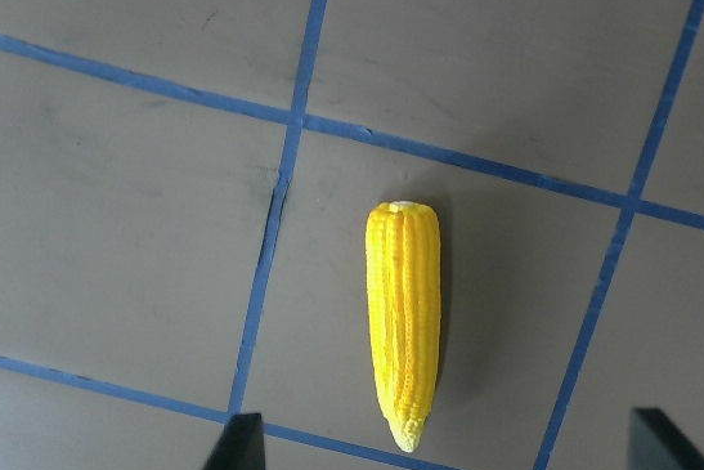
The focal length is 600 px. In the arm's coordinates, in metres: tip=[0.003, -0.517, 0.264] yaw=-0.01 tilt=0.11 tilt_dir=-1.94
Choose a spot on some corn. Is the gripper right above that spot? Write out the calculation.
Corn: pixel (400, 228)
Spot straight below the gripper: (426, 227)
Offset right in the picture ≈ -0.017 m
Offset up in the picture ≈ 0.000 m
Picture right, in the arm's axes = (cos(yaw), sin(yaw)) = (cos(-0.01), sin(-0.01)) = (1.000, -0.010)
Picture up, in the arm's axes = (-sin(yaw), cos(yaw)) = (0.010, 1.000)
Move = offset right · picture right + offset up · picture up = -0.017 · (1.000, -0.010) + 0.000 · (0.010, 1.000) = (-0.017, 0.000) m
Goal = tip + move = (0.003, -0.517) + (-0.017, 0.000) = (-0.014, -0.517) m
Length of the move = √((-0.017)² + 0.000²) = 0.017 m
Lined up (within 0.02 m)? 0.017 < 0.02, so yes
